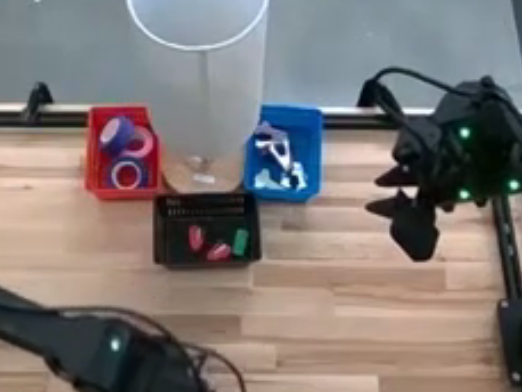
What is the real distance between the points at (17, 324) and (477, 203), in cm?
50.9
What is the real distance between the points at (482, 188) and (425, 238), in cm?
8.0
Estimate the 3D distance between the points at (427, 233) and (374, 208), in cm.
9.3
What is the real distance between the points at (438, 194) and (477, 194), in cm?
4.3
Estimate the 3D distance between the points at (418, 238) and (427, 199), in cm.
5.8
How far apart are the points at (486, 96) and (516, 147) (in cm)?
5.8
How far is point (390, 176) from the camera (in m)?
0.900
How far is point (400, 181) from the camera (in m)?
0.901
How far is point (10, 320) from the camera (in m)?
0.668
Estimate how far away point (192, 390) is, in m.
0.731
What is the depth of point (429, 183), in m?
0.804
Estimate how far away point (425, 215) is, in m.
0.808
